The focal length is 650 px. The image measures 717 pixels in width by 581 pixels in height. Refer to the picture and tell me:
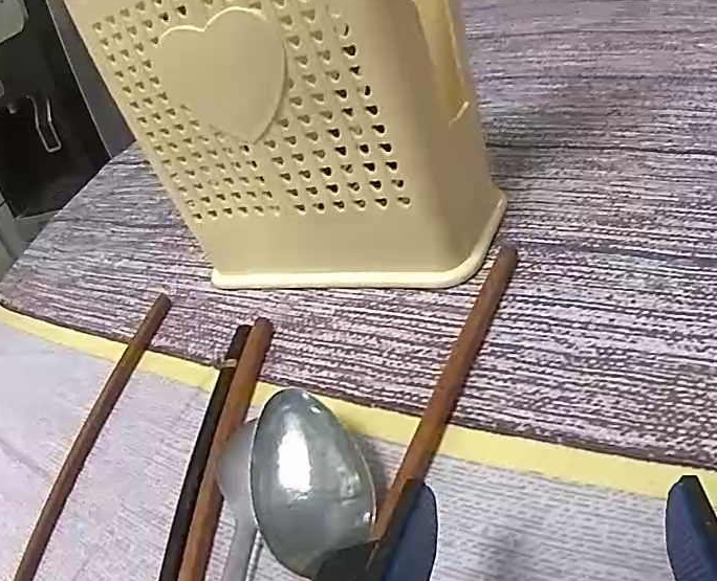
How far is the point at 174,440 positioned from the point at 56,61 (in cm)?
82.8

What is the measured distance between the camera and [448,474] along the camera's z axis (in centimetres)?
17.3

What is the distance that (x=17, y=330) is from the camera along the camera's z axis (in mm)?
358

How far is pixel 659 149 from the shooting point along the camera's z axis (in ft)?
0.85

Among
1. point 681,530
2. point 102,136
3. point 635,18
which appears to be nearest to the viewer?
point 681,530

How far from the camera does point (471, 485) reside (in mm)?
168

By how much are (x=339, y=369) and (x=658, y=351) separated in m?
0.11

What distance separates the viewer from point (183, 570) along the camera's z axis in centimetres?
17.8

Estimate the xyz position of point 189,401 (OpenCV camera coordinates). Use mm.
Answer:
(-67, 41, 242)

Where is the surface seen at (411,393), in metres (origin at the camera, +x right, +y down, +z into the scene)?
(0.016, 0.032, 0.202)

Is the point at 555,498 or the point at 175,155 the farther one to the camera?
the point at 175,155

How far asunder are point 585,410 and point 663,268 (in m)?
0.07

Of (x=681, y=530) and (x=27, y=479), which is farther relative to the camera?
(x=27, y=479)

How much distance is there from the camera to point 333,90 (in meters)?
0.20

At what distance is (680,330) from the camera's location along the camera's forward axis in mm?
179

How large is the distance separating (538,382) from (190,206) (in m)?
0.17

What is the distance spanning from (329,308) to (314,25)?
4.35 inches

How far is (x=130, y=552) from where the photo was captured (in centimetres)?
19.5

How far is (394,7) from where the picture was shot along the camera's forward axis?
0.18 m

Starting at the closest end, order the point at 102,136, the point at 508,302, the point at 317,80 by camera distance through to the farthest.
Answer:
the point at 317,80
the point at 508,302
the point at 102,136

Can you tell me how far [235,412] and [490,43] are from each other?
33.2 centimetres

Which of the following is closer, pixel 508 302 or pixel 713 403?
pixel 713 403

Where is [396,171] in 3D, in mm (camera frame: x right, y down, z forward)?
(12, -39, 212)
